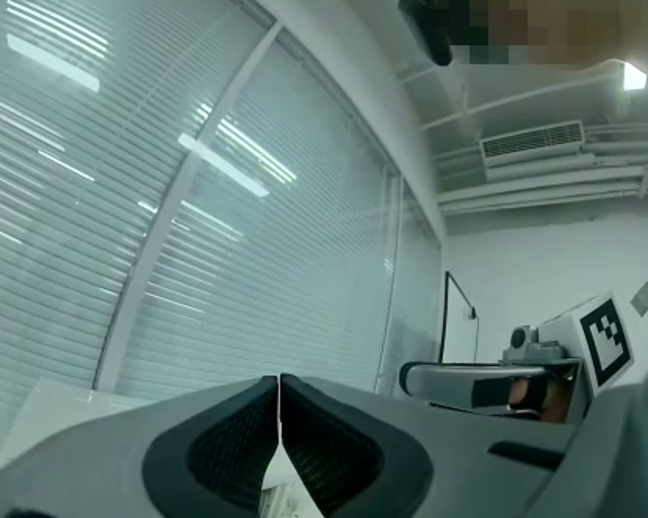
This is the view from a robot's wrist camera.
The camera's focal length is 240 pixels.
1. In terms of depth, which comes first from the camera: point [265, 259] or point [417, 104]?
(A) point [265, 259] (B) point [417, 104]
A
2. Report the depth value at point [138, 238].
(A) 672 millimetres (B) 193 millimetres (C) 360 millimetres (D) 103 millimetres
C
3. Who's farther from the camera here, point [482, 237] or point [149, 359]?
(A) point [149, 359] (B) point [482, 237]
B
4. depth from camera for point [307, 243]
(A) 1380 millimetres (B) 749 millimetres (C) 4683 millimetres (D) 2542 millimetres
B
